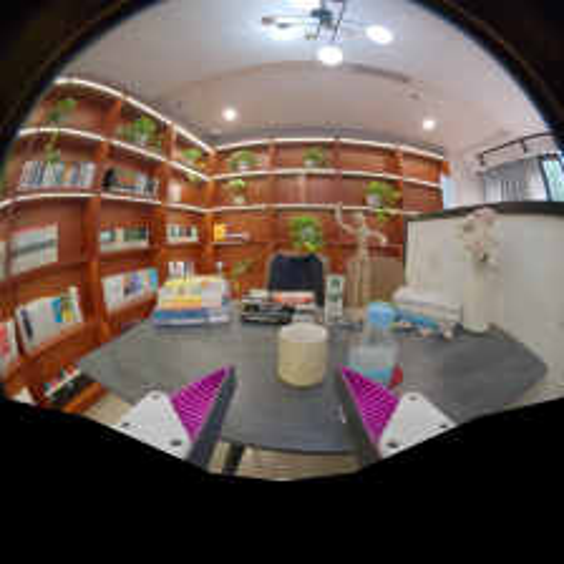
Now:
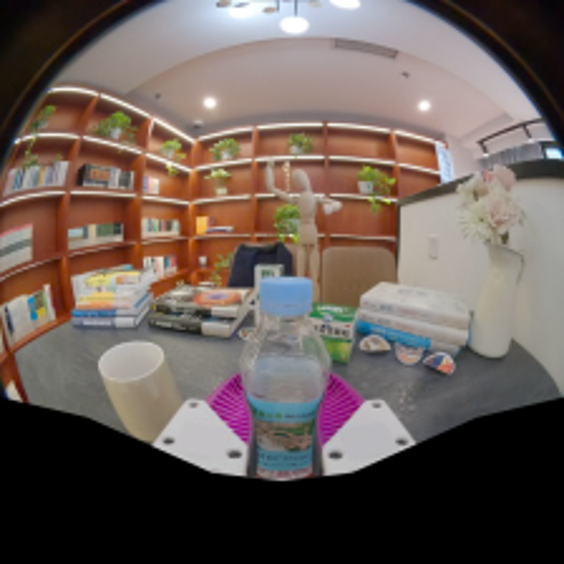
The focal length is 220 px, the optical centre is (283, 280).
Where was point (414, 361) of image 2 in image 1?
[428, 333]
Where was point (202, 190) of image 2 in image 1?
[220, 198]
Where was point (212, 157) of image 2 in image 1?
[230, 167]
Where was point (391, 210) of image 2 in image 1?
[396, 221]
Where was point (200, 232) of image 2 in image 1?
[217, 239]
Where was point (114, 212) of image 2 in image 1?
[138, 217]
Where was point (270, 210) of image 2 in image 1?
[286, 219]
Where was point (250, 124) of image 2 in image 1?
[267, 137]
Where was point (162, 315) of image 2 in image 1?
[253, 312]
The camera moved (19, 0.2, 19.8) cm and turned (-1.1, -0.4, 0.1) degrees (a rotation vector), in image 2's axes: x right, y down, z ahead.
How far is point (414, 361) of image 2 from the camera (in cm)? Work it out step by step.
In image 1: (428, 333)
Lens distortion: too large to triangulate
Estimated depth ≈ 30.1 cm
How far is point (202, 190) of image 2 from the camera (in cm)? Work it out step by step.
In image 1: (220, 198)
Lens distortion: too large to triangulate
Estimated depth ≈ 242.5 cm
